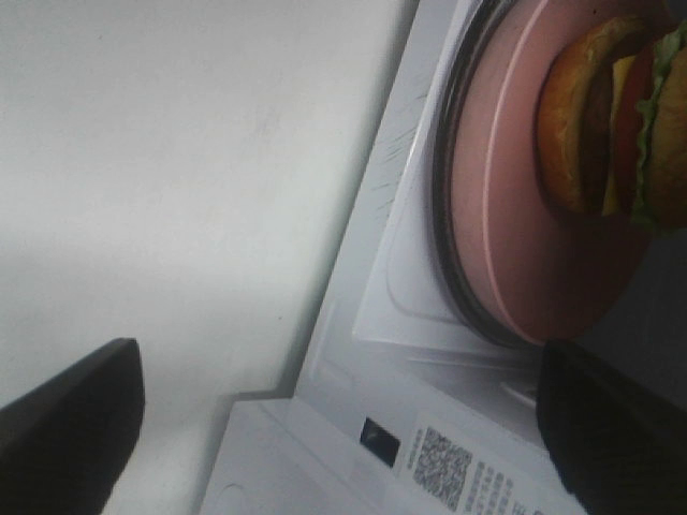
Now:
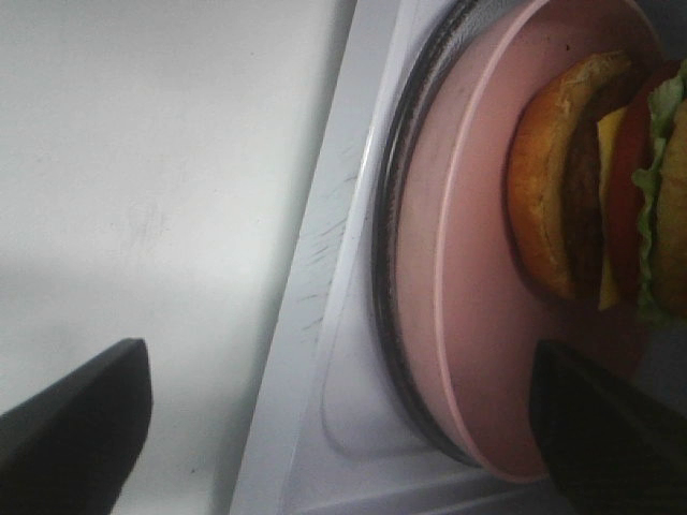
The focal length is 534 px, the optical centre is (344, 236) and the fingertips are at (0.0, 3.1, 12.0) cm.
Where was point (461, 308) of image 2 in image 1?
[500, 222]
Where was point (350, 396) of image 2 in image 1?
[407, 269]
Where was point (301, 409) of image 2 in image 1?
[374, 263]
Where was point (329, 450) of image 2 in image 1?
[389, 301]
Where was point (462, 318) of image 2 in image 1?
[501, 230]
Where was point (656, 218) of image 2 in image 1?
[651, 138]
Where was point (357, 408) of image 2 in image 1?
[412, 281]
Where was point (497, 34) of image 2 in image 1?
out of view
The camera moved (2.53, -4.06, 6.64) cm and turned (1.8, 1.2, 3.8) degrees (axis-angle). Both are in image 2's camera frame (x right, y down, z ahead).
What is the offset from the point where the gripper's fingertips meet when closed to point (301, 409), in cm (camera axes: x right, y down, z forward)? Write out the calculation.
Match in image 1: (374, 263)
Lens distortion: small
Without the rotation = (374, 263) rotated by (-1.8, -1.2, -3.8) degrees = (365, 278)
Disparity in y = 278 − 409 = -131 px
Pixels from centre = 278 − 236 = 42 px
Depth = (focal length × move down − pixels from centre × move ahead) ÷ disparity = (534 × (-4.06) − 42 × 6.64) ÷ (-131) = (-2168.04 − 278.88) ÷ (-131) = -2446.92 ÷ (-131) = 18.7 cm
Right of the camera = (x − centre x) × depth ÷ focal length = (301 − 344) × 18.7 ÷ 534 = -1.5 cm
Down from the camera = (y − centre y) × depth ÷ focal length = (409 − 236) × 18.7 ÷ 534 = 6.1 cm
Offset = (right, down, depth) − fingertips = (-1.5, 6.1, 18.7) − (0.0, 3.1, 12.0) = (-1.5, 3.0, 6.7) cm
Between the fingers? no
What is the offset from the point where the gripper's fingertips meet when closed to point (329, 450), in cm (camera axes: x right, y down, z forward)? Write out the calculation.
Match in image 1: (389, 301)
Lens distortion: small
Without the rotation = (389, 301) rotated by (-1.8, -1.2, -3.8) degrees = (383, 315)
Disparity in y = 315 − 450 = -135 px
Pixels from centre = 315 − 236 = 79 px
Depth = (focal length × move down − pixels from centre × move ahead) ÷ disparity = (534 × (-4.06) − 79 × 6.64) ÷ (-135) = (-2168.04 − 524.56) ÷ (-135) = -2692.6 ÷ (-135) = 19.9 cm
Right of the camera = (x − centre x) × depth ÷ focal length = (329 − 344) × 19.9 ÷ 534 = -0.6 cm
Down from the camera = (y − centre y) × depth ÷ focal length = (450 − 236) × 19.9 ÷ 534 = 8.0 cm
Offset = (right, down, depth) − fingertips = (-0.6, 8.0, 19.9) − (0.0, 3.1, 12.0) = (-0.6, 4.9, 7.9) cm
Between the fingers? no
